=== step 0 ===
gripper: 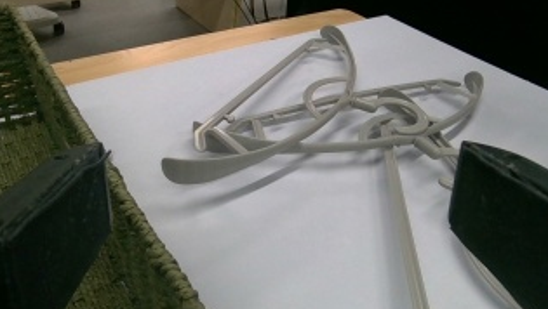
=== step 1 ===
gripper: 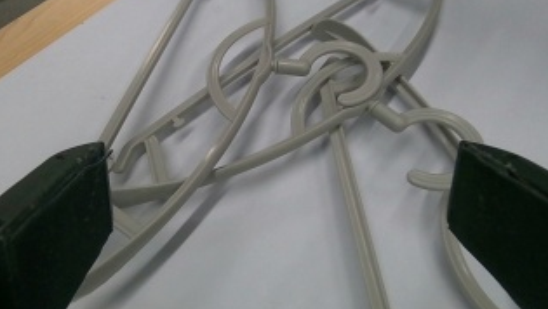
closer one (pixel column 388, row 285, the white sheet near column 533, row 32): Pixel column 388, row 285
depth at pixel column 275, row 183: 27.7 cm
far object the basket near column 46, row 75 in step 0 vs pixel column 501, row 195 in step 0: The basket near column 46, row 75 in step 0
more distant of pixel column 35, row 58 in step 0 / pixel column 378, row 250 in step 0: Pixel column 378, row 250 in step 0
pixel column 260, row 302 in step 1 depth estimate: 23.6 cm
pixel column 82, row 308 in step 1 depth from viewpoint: 23.0 cm
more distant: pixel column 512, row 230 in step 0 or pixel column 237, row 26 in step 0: Pixel column 237, row 26 in step 0
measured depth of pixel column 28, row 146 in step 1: 28.7 cm
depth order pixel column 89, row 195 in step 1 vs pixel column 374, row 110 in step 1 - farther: Pixel column 374, row 110 in step 1
